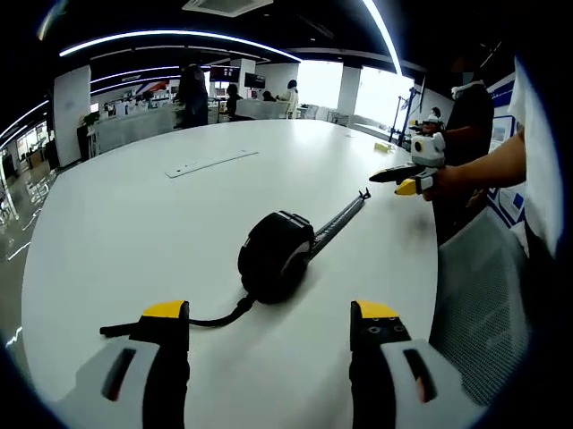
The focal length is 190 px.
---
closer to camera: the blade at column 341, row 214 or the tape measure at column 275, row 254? Going with the tape measure.
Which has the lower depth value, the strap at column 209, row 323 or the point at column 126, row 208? The strap at column 209, row 323, it seems.
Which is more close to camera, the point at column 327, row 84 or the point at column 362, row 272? The closer one is the point at column 362, row 272.
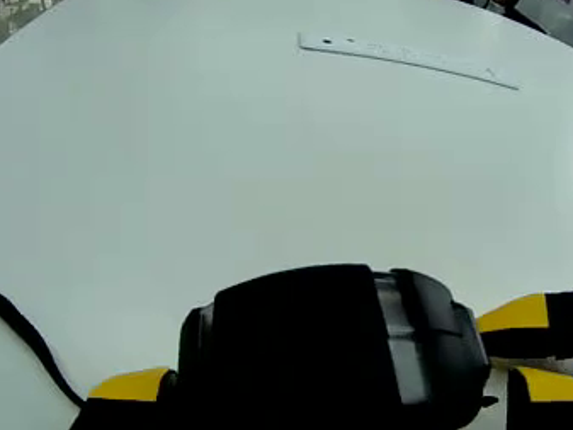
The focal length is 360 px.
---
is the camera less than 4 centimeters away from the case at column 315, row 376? No
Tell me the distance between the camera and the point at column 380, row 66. Maybe 35.2 centimeters.
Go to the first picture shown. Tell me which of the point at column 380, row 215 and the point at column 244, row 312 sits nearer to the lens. The point at column 244, row 312 is closer to the camera.
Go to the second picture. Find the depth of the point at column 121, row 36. Maybe 35.8 centimeters.
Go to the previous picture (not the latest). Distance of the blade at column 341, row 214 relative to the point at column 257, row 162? About 29.4 centimeters, straight-line.
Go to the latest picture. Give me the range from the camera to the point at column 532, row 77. Close to 45.0 centimeters.
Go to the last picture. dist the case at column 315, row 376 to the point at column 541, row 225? approx 23.1 centimeters
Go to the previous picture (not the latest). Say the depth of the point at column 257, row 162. 51.6 centimeters, roughly.
